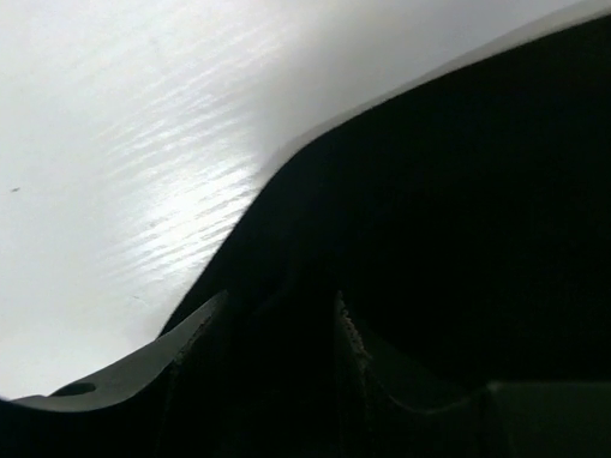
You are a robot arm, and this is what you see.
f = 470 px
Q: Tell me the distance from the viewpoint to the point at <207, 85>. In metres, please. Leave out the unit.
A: 0.146
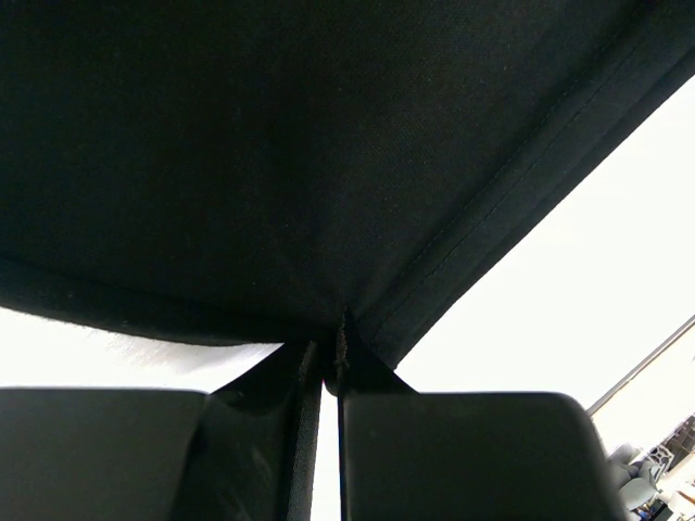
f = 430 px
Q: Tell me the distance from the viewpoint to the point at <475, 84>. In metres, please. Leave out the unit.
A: 0.119
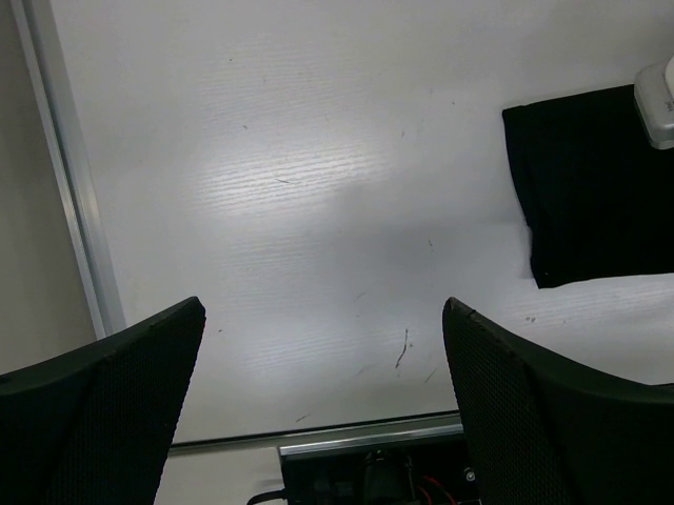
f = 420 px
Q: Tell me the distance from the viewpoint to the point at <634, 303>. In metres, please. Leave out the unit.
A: 0.386
